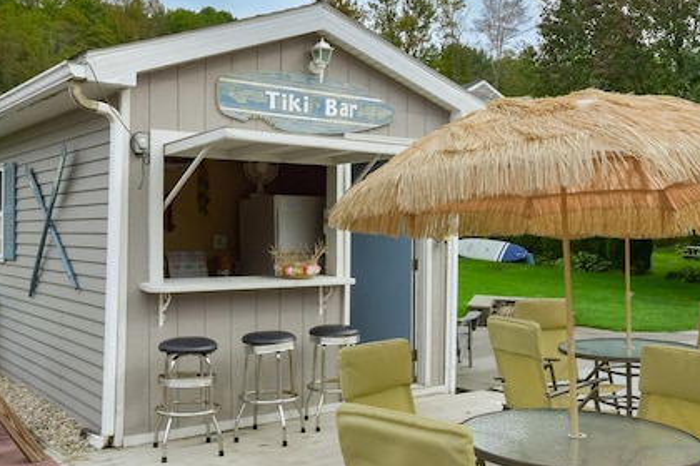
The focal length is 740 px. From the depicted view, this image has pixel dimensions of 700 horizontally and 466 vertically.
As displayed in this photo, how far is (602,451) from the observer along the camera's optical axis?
2552mm

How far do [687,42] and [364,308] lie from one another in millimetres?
15111

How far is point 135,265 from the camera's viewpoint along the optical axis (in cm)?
509

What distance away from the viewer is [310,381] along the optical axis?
5905 mm

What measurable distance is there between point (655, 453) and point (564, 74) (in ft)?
61.2

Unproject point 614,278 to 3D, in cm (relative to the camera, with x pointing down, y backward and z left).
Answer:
(114, -1799, -658)

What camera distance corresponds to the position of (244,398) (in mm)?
5375

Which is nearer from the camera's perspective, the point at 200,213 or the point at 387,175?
the point at 387,175

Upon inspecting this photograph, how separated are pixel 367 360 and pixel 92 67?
2.71 m

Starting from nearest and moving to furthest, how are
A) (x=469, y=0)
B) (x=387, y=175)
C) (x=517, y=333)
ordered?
(x=387, y=175), (x=517, y=333), (x=469, y=0)

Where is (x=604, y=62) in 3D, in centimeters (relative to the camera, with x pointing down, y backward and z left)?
(-430, -1856, -642)

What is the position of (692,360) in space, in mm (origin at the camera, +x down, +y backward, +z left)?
(554, -3110, -1494)

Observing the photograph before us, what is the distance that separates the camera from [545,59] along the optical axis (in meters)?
20.5

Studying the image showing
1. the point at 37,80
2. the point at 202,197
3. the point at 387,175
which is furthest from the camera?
the point at 202,197

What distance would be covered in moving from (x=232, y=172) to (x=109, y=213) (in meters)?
2.40

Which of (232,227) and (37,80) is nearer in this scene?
(37,80)

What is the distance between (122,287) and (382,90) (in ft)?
8.76

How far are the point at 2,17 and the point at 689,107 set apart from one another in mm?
32670

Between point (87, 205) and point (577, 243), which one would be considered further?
point (577, 243)

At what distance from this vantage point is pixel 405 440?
6.54ft

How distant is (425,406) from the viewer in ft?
19.9

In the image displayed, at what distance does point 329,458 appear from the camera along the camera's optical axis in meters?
4.72

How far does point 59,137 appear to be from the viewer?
5.99m
